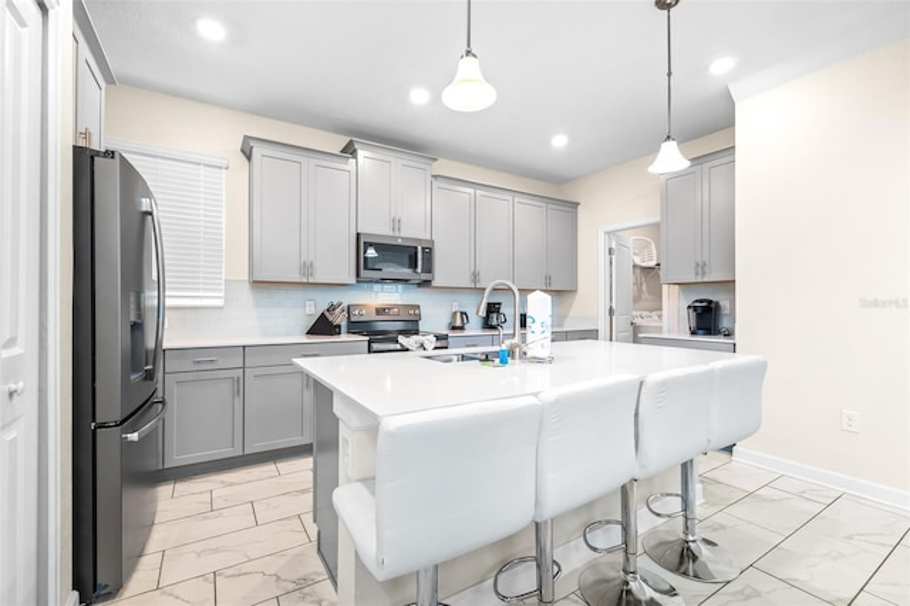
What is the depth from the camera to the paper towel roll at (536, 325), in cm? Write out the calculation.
Edges: (538, 290), (537, 359)
Actual span parallel to the image plane ≈ 31.5 cm
Span in the image = √((538 − 537)² + (359 − 290)²) = 69 px
Focal length ≈ 420 px
Depth = focal length × actual span ÷ span in the image = 420 × 31.5 ÷ 69 = 191.7 cm
